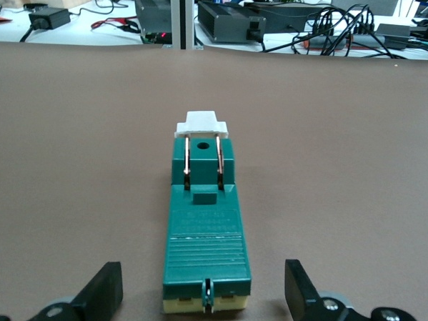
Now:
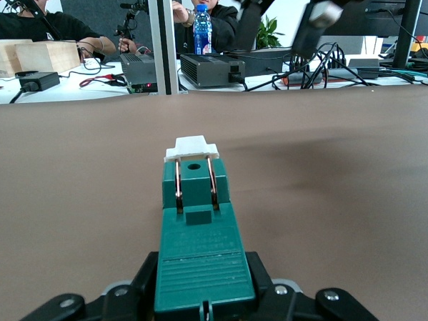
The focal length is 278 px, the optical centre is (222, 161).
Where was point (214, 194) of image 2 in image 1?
[220, 174]
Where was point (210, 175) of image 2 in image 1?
[218, 155]
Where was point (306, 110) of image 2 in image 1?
[322, 82]
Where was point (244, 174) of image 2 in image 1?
[250, 149]
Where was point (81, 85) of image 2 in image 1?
[92, 27]
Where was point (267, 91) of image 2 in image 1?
[285, 54]
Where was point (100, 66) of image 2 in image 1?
[112, 5]
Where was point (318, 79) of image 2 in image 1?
[341, 45]
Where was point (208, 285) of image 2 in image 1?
[207, 264]
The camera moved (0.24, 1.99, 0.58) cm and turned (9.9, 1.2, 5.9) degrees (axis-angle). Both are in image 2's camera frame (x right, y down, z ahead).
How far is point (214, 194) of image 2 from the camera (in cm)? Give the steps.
Match in image 1: (220, 174)
Lens distortion: small
Without the rotation = (220, 174) rotated by (-9.9, -1.2, -5.9) degrees = (218, 223)
Shift in y = 223 − 194 = 29 px
Pixels from centre = 223 − 161 = 62 px
Depth = (focal length × move down − pixels from centre × move ahead) / shift = (278 × 1.99 − 62 × 0.58) / 29 = (553.22 − 35.96) / 29 = 517.26 / 29 = 17.8 cm
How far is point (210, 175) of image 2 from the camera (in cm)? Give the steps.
Match in image 1: (218, 155)
Lens distortion: small
Without the rotation = (218, 155) rotated by (-9.9, -1.2, -5.9) degrees = (214, 204)
Shift in y = 204 − 175 = 29 px
Pixels from centre = 204 − 161 = 43 px
Depth = (focal length × move down − pixels from centre × move ahead) / shift = (278 × 1.99 − 43 × 0.58) / 29 = (553.22 − 24.94) / 29 = 528.28 / 29 = 18.2 cm
